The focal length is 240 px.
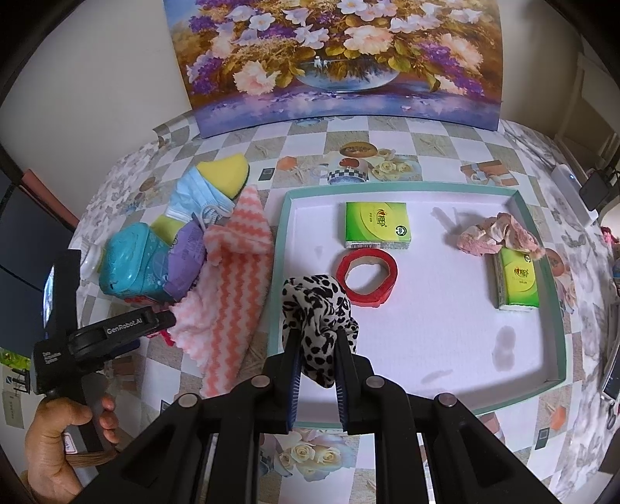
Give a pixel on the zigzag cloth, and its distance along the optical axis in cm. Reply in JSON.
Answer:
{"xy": [233, 295], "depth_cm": 23.6}

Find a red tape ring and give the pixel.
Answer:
(368,277)

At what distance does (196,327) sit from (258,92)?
393 millimetres

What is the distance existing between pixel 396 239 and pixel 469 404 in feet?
0.56

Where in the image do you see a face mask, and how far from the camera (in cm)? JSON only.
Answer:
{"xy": [198, 194], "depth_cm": 26.6}

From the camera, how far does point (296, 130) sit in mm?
350

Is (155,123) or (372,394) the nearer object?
(372,394)

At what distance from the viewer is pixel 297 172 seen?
303 mm

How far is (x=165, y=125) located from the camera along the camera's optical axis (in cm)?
41.8

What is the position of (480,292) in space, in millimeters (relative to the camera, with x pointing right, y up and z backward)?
(166, -20, -196)

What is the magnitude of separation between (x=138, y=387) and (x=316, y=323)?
286mm

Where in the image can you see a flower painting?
[329,58]

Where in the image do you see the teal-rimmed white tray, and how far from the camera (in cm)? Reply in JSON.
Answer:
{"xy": [277, 271], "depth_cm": 22.3}

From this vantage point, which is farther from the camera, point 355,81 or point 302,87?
point 302,87

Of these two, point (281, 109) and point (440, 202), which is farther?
point (281, 109)

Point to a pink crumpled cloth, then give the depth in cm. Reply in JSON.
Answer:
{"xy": [500, 235], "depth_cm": 17.5}

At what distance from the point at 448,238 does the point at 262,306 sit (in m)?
0.21

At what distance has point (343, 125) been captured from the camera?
13.13 inches

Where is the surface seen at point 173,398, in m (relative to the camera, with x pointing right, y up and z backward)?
(-0.160, -0.144, -0.210)

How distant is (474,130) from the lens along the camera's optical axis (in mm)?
288

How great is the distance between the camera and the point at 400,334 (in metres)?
0.20

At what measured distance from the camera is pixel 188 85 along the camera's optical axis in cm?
30.9

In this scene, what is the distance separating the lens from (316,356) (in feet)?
0.35
